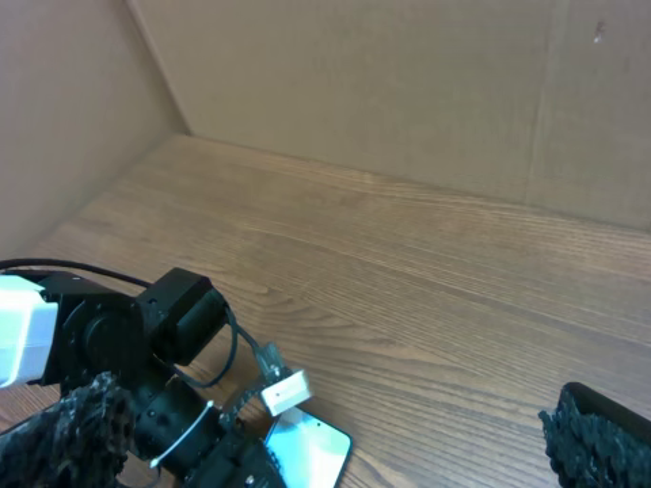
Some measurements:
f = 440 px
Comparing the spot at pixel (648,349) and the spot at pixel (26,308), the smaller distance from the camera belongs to the spot at pixel (26,308).
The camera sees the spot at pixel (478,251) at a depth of 21.5 inches.
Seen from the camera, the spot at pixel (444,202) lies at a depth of 24.4 inches.
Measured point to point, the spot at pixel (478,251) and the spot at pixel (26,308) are 18.2 inches apart.
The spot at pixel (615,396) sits 15.3 inches from the camera.
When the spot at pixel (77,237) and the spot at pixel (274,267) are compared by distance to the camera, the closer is the spot at pixel (274,267).
